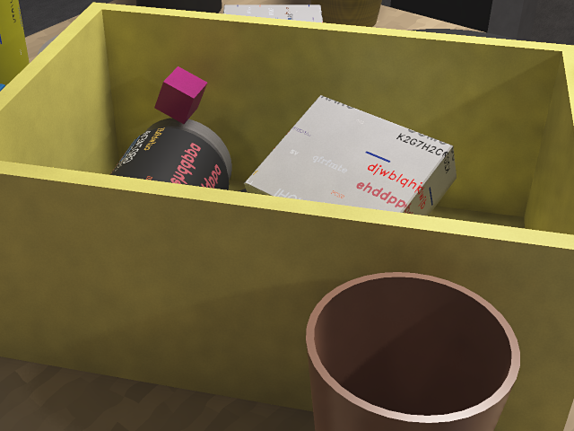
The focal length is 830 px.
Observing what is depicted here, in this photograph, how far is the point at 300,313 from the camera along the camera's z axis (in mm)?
379

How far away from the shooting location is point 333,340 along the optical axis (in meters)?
0.333

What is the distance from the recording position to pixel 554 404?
1.246 feet

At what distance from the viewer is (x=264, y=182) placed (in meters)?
0.443

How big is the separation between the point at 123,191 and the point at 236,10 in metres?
0.335

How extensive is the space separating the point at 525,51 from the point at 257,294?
22.7 centimetres

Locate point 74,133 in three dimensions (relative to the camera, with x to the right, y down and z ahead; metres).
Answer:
(-0.130, -0.050, 0.507)

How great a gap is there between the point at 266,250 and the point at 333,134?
0.370 ft

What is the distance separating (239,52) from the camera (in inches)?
20.53

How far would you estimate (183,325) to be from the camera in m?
0.399

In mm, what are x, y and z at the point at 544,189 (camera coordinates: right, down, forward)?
(146, -14, 476)

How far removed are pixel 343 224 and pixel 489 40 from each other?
8.02 inches

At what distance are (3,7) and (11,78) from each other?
50 millimetres

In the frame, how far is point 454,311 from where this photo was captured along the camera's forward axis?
0.333 metres

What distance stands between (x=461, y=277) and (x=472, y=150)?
0.197 metres

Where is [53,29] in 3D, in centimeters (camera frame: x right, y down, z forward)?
(-22.5, -17.9, 79.4)

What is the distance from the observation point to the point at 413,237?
34.3cm

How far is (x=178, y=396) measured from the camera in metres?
0.422
